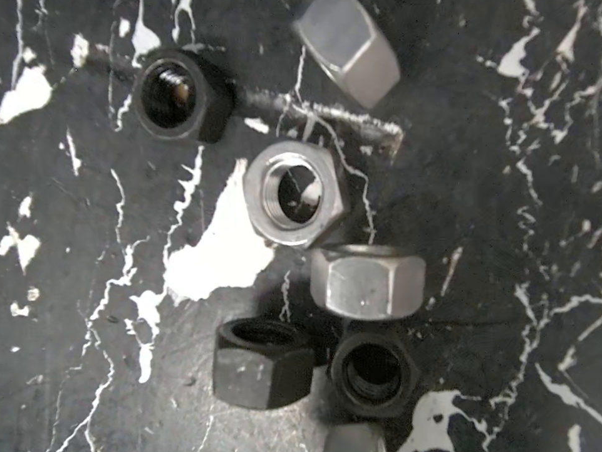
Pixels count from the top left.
60 mm: is the surface at (160,161) farther than that from the camera? True or false?
=> True
What's the z-distance of the surface at (114,247) from the camera (millimeters)? Use a full sentence.
=> The surface at (114,247) has a depth from the camera of 133 mm.
Find the depth of the surface at (67,20). (Unit: millimeters) Use a full sentence.
=> The image puts the surface at (67,20) at a depth of 134 mm.
From the camera, how far is the surface at (117,331) (millimeters)? Use a full sentence.
=> The range from the camera to the surface at (117,331) is 134 mm.
The surface at (93,291) is how far from the camera (millimeters)? Use a full sentence.
=> Measured from the camera, the surface at (93,291) is 136 mm away.
